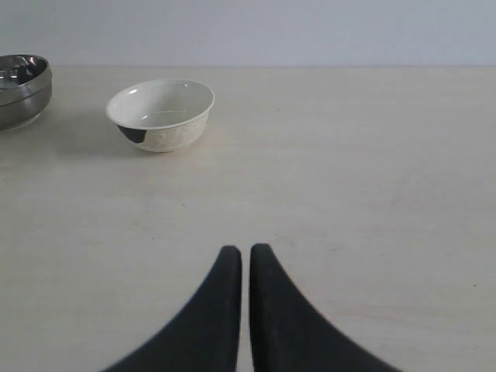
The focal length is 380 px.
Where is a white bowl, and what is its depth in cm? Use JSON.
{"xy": [160, 114], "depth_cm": 50.3}
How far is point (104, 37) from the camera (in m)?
0.650
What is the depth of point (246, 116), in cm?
52.6
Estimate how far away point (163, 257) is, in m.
0.336
